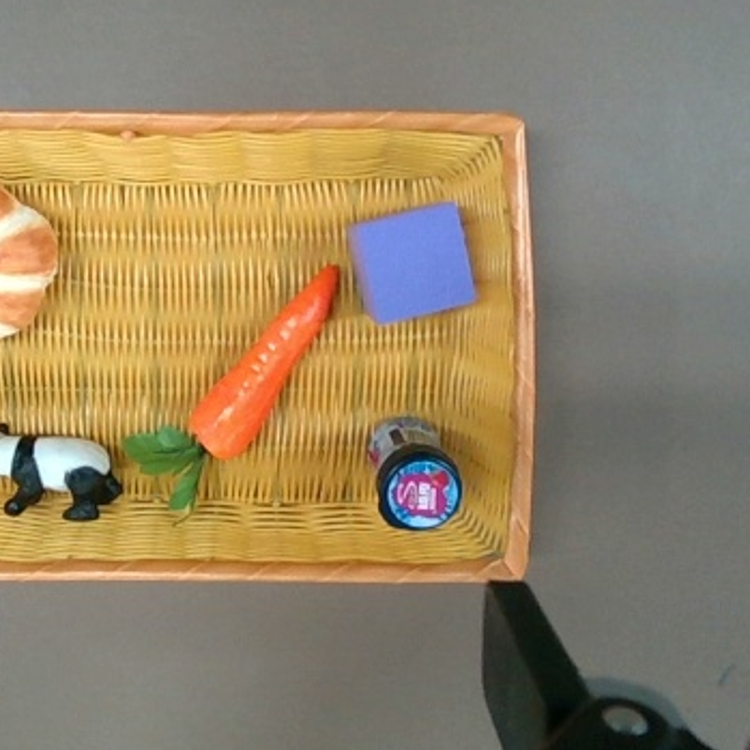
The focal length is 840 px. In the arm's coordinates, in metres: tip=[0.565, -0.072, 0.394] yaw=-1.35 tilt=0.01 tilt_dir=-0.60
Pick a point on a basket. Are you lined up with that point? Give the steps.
Basket: at (194, 220)
Spot straight below the gripper: (268, 369)
Gap right in the picture ≈ -0.046 m
Gap up in the picture ≈ 0.094 m
Picture right, in the arm's axes = (cos(yaw), sin(yaw)) = (cos(-1.35), sin(-1.35)) = (0.219, -0.976)
Picture up, in the arm's axes = (-sin(yaw), cos(yaw)) = (0.976, 0.219)
Move = gap right * picture right + gap up * picture up = -0.046 * (0.219, -0.976) + 0.094 * (0.976, 0.219) = (0.082, 0.065) m
Target = tip + move = (0.565, -0.072) + (0.082, 0.065) = (0.647, -0.007) m
Length of the move = sqrt(0.082^2 + 0.065^2) = 0.105 m
Lined up (within 0.02 m)? 0.105 >= 0.02, so no
